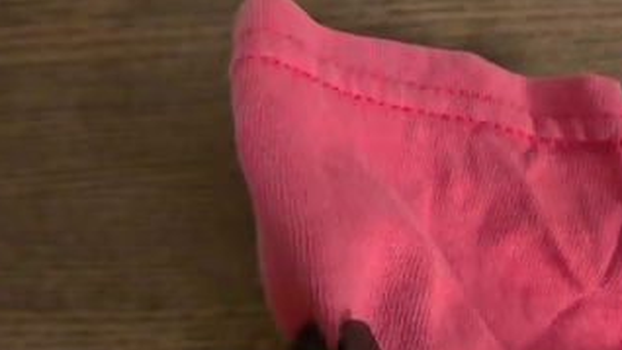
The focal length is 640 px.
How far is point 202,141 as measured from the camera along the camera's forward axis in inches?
5.54

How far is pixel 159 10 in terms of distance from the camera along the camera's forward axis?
145mm

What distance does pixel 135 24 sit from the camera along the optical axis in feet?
0.473

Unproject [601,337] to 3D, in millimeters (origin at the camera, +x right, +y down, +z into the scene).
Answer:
(61, 34, 133)

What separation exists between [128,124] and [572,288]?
10.2 centimetres

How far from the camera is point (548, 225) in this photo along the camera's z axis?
0.135 metres

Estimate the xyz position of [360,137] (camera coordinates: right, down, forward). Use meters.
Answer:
(0.011, -0.008, 0.133)

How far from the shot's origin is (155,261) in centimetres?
13.6

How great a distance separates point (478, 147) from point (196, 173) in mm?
61

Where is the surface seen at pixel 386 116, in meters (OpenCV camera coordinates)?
(0.016, -0.013, 0.135)

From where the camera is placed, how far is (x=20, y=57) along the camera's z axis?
14.2 centimetres

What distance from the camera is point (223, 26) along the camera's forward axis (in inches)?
5.71

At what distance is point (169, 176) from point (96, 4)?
4.4 centimetres

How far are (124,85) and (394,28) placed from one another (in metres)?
0.063

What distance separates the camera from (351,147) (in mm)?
131

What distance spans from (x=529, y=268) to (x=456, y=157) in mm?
28

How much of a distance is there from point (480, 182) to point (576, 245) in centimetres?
2.4

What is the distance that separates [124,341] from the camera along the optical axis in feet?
0.439
